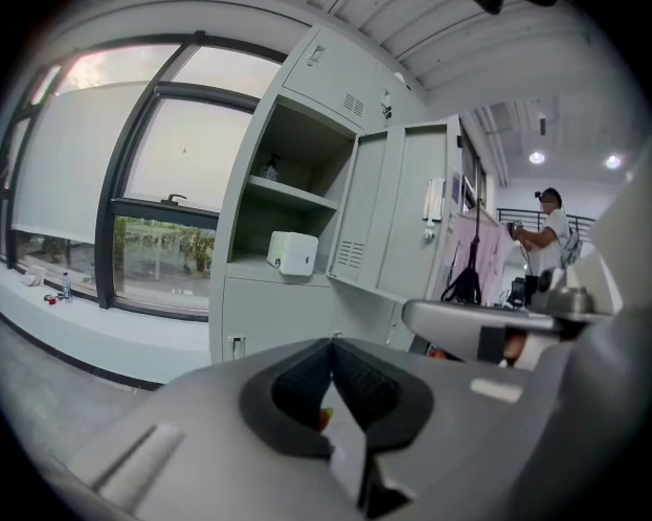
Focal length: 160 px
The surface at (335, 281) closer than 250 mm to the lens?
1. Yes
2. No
2.
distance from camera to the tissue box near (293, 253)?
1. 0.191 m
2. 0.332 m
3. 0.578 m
2.
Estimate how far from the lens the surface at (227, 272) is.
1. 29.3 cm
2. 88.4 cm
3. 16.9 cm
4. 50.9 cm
1.
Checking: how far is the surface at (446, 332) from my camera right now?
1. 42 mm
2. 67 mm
2.
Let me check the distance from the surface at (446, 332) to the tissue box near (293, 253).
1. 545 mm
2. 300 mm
2.
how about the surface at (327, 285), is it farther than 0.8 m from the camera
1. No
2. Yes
1.
